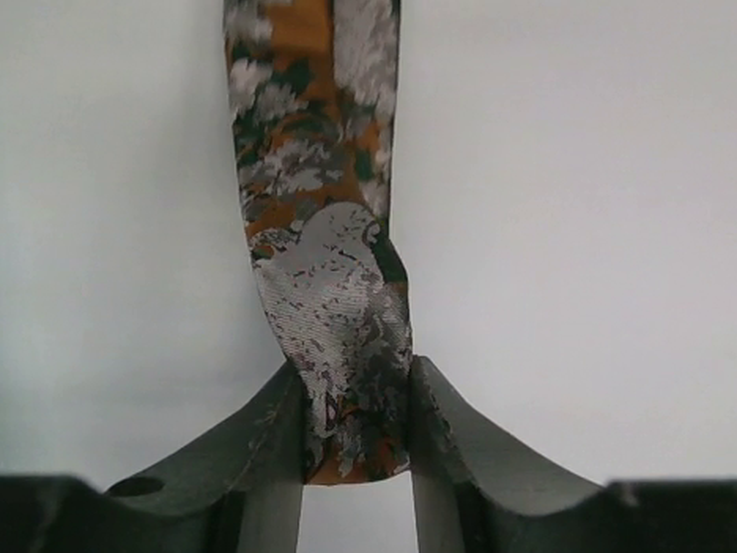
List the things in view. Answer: patterned fabric strip, gripper fingers
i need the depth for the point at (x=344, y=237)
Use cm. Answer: About 14.2 centimeters
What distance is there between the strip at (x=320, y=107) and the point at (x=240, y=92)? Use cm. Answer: About 2.5 centimeters
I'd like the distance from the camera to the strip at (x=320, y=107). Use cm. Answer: About 18.3 centimeters
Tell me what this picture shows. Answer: A dark two-fingered gripper is at the end of a patterned strip of fabric, seen against a plain pale background.
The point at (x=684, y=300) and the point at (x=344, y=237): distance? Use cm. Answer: About 13.3 centimeters
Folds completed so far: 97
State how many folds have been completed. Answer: 97 folds
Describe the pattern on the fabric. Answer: It has an irregular, blotchy floral-like pattern in orange, grey and dark green.
